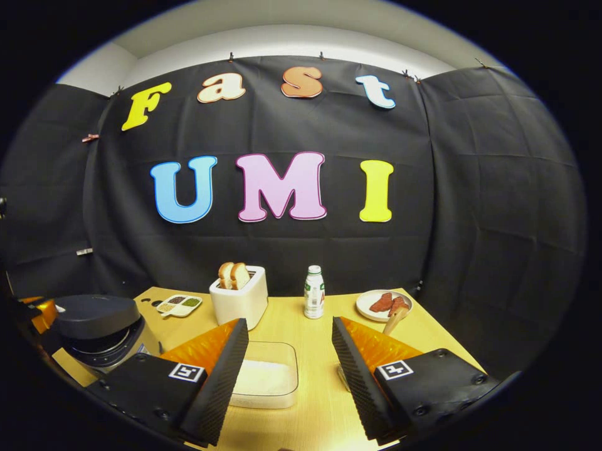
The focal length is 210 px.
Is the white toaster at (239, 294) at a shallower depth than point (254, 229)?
Yes
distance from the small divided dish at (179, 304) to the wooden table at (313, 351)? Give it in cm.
About 49.8 cm.
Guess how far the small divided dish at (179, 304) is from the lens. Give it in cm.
It's 57.4 cm away.
